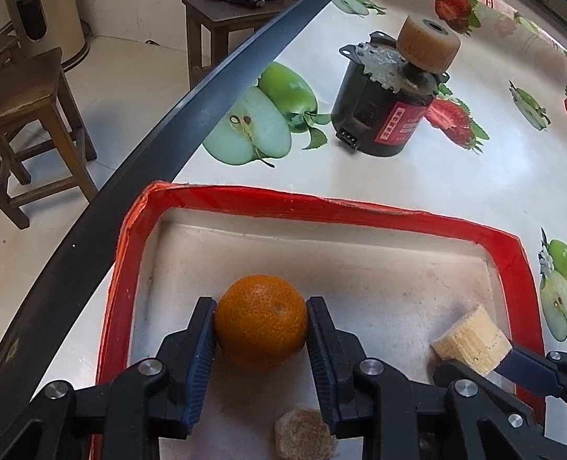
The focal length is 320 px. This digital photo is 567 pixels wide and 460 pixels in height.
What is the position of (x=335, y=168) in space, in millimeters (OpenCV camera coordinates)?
(32, -37, 190)

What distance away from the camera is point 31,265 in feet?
2.660

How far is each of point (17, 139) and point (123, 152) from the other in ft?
1.795

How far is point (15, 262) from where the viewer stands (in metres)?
0.798

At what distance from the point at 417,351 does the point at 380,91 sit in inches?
5.39

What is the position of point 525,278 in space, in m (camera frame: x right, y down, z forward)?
(0.141, 0.029, 0.147)

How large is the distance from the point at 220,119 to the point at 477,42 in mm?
404

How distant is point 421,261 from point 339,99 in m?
0.109

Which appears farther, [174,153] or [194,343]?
[174,153]

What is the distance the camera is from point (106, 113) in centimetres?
116.1

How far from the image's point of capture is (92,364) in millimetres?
105

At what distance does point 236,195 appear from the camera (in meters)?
0.123

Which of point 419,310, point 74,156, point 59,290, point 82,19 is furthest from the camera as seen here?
point 82,19

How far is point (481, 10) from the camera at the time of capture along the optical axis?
31.1 cm

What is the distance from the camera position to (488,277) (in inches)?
6.54

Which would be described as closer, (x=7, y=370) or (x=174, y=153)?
(x=7, y=370)

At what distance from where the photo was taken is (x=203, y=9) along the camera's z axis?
2.570 ft
